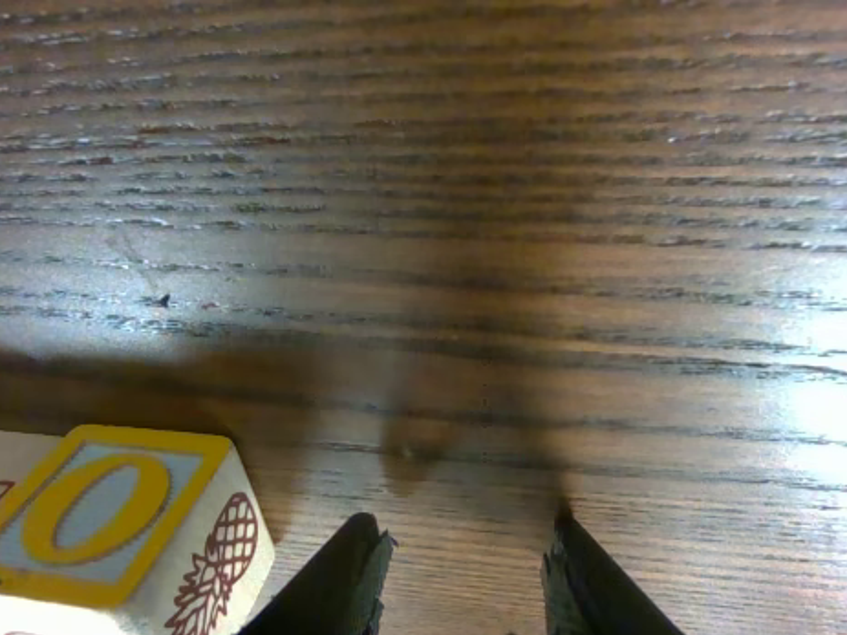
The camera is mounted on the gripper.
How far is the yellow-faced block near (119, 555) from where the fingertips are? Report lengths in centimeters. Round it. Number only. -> 5
